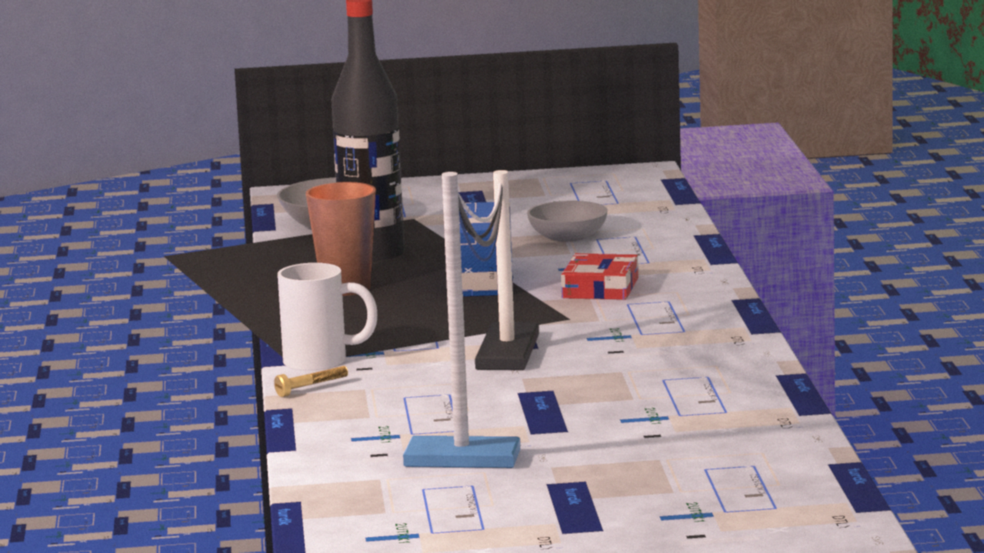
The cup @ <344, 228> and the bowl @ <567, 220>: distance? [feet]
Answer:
1.2 feet
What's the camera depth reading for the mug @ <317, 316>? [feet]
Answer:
10.1 feet
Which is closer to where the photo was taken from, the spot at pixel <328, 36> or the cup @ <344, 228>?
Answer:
the cup @ <344, 228>
